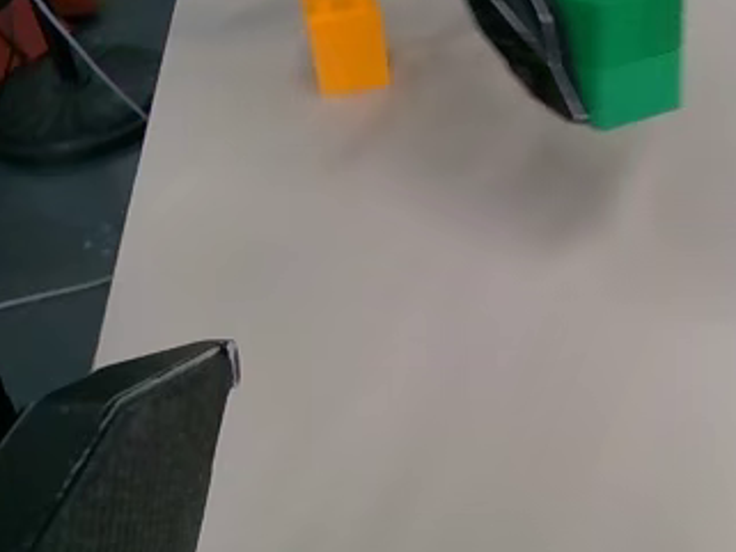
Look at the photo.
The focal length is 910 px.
Q: distance from camera to the surface at column 450, row 534?
A) 0.233 metres B) 0.148 metres
A: A
Q: Can you measure the surface at column 122, row 406 to the surface at column 322, row 120?
A) 0.317 metres B) 0.169 metres C) 0.090 metres D) 0.048 metres
A: A
Q: Could you estimate how far the surface at column 322, row 120 is from the camera?
A) 0.840 metres B) 0.081 metres C) 0.176 metres D) 0.385 metres
A: D
Q: Give me the depth of the surface at column 510, row 427.
A) 0.135 metres B) 0.072 metres C) 0.253 metres D) 0.038 metres
A: C
Q: the surface at column 182, row 530 further than 0.044 metres from cam
A) Yes B) No
A: A
Q: Would you say the surface at column 122, row 406 lies more than 0.1 metres from where the camera is?
A) Yes B) No
A: B
Q: Would the surface at column 533, row 282 be more than 0.2 metres from the camera in this shot?
A) No B) Yes
A: B
Q: What distance is the surface at column 189, row 541 from the camera at?
A) 0.028 metres B) 0.052 metres C) 0.093 metres
A: C
